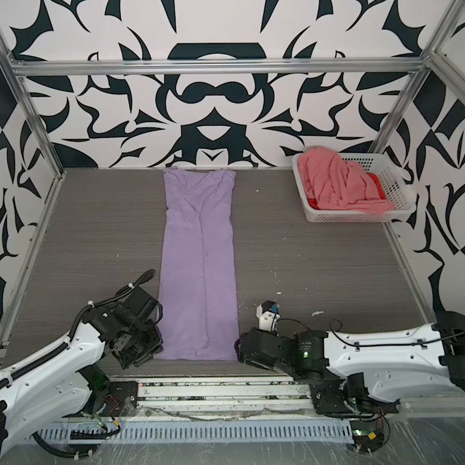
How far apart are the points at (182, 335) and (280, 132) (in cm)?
76.4
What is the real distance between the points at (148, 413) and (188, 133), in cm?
84.5
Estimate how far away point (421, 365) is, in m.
0.462
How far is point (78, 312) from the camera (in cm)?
59.9
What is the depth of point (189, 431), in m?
0.714
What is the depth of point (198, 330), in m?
0.849
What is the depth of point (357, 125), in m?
1.135
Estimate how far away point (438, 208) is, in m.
0.918
